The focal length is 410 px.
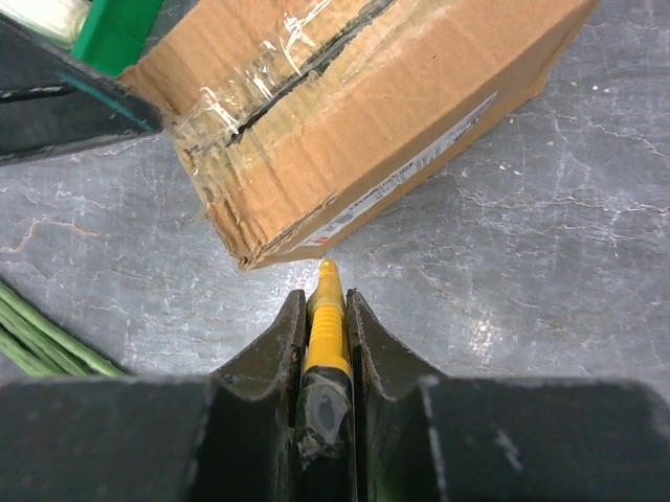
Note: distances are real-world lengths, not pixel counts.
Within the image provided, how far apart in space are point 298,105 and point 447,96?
0.065 meters

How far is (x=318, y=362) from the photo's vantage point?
0.093m

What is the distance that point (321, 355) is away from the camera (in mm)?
96

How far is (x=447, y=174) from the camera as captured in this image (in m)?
0.295

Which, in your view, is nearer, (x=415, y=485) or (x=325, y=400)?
(x=415, y=485)

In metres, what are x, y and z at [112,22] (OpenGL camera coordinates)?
(-0.174, 0.181, -0.319)

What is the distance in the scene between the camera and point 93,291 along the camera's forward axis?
14.78 inches

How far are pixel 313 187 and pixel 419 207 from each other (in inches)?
5.48

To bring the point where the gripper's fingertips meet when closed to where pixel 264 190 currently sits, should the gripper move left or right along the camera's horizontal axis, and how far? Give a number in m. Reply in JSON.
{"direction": "left", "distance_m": 0.029}

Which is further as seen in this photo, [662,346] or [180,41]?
[662,346]

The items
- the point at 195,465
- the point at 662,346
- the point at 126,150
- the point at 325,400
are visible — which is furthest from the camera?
the point at 126,150

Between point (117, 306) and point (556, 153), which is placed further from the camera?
point (117, 306)

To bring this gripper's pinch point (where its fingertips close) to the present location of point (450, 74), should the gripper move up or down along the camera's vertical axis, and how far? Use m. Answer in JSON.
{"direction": "up", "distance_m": 0.090}

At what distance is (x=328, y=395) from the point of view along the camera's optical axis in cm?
8.4

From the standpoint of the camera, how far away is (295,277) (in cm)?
32.4

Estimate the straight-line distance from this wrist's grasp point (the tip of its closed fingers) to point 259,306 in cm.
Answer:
19.4

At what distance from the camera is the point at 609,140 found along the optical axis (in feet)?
0.880

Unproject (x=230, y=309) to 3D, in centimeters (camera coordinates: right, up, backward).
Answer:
(-8.5, -4.8, -33.9)

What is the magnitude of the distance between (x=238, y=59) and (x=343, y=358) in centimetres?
16.0

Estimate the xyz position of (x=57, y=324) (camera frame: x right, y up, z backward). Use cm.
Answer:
(-26.3, -7.0, -38.6)

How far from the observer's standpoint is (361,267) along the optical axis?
1.020 feet

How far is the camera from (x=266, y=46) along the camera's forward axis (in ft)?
0.632

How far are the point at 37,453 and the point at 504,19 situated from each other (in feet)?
0.623

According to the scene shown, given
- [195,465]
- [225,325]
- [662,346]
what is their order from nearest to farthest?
[195,465] → [662,346] → [225,325]

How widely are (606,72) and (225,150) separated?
25.5cm

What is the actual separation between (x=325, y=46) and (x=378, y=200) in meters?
0.096

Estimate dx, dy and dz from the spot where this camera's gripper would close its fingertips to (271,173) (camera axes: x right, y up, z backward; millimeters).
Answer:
(-26, 54, -38)
